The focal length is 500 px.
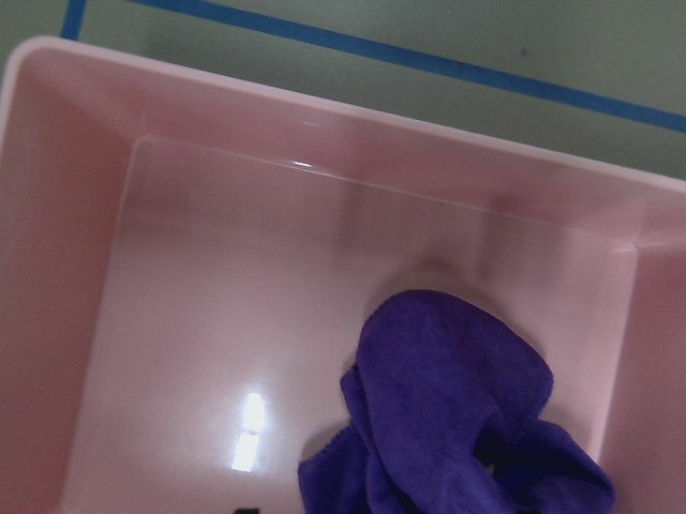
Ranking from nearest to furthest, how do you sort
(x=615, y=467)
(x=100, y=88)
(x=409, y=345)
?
(x=100, y=88) < (x=409, y=345) < (x=615, y=467)

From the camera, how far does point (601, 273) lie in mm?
293

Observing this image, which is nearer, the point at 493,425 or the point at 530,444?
the point at 493,425

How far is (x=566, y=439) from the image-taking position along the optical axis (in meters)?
0.26

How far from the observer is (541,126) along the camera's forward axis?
11.60 inches

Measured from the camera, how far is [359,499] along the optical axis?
26.7 centimetres

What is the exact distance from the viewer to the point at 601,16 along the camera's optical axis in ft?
0.97

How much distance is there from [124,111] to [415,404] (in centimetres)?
19.9

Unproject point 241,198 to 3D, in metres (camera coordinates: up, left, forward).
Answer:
(0.033, 0.059, 0.284)

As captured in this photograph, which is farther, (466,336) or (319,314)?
(319,314)

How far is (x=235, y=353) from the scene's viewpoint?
0.28 metres

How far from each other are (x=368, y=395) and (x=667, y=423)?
0.15 meters

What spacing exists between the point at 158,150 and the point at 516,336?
0.741 ft

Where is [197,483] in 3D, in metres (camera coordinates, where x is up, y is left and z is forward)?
(-0.131, 0.084, 0.284)

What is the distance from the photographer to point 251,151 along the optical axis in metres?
0.28

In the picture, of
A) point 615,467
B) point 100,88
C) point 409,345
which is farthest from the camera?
point 615,467

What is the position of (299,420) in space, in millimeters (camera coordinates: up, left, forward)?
(-95, 26, 286)

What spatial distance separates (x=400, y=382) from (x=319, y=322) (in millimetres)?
70

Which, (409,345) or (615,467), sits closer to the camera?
(409,345)

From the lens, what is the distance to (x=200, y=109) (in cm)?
21.8

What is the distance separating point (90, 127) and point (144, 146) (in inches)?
1.88

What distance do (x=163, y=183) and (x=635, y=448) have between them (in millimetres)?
298

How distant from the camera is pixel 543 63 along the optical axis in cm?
29.5
